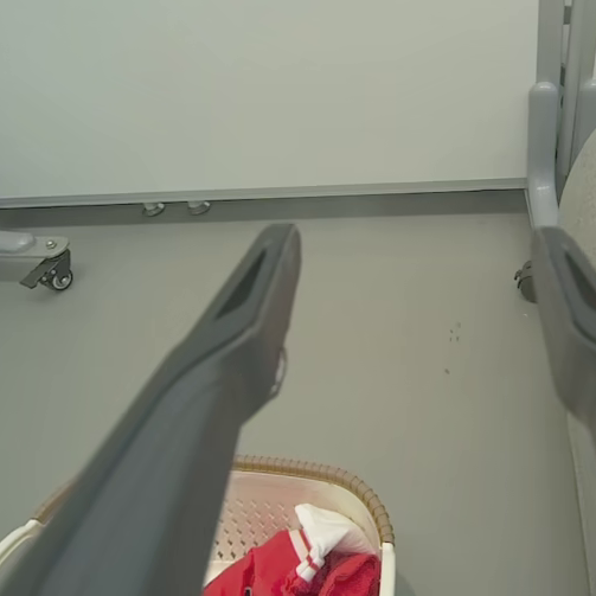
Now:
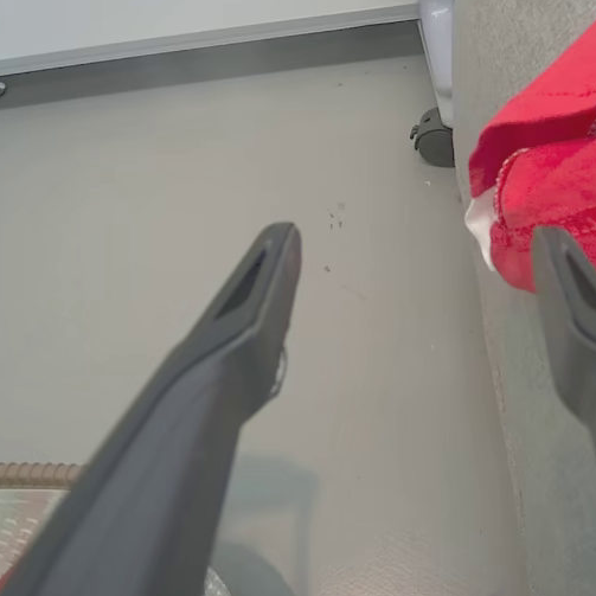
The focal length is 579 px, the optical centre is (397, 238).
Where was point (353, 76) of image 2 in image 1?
[471, 225]
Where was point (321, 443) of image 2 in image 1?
[438, 495]
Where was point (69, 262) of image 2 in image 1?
hidden
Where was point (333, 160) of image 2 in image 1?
[453, 288]
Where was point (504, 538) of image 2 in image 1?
[570, 581]
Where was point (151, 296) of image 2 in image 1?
[316, 374]
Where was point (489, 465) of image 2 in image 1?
[563, 527]
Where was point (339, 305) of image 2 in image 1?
[454, 397]
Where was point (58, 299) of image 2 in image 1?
hidden
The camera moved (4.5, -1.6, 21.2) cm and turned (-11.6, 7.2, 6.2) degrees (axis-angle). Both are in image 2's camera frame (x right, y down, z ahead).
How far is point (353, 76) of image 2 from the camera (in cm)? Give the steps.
Same point in image 1: (471, 225)
Lens distortion: small
Without the rotation = (471, 225) rotated by (11.6, -7.2, -6.2) degrees = (390, 102)
Disparity in x = 390 - 353 = 37 px
Pixels from centre = 390 - 397 = -7 px
Depth = (focal length * move right - pixels from centre * move ahead) / disparity = (579 * 4.5 - (-7) * 21.2) / 37 = (2605.5 - (-148.4)) / 37 = 2753.9 / 37 = 74.4 cm
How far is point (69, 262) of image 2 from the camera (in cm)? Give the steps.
Same point in image 1: hidden, so can't triangulate
Estimated depth ~ 59.1 cm
